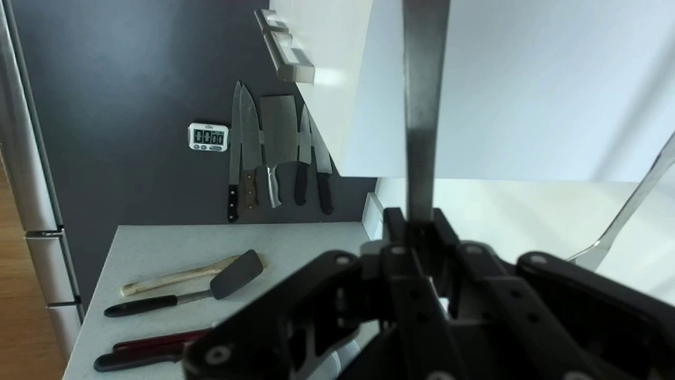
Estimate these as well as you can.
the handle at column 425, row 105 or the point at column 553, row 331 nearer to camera The point at column 553, row 331, I think.
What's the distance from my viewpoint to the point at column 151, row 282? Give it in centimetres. That's 81.1 cm.
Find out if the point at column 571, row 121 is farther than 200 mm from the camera Yep
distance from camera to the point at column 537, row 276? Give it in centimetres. It's roughly 11.5 cm from the lens.
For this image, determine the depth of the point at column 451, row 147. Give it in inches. 11.7 in from the camera.
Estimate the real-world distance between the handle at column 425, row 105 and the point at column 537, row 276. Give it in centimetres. Looks like 6.1 cm.
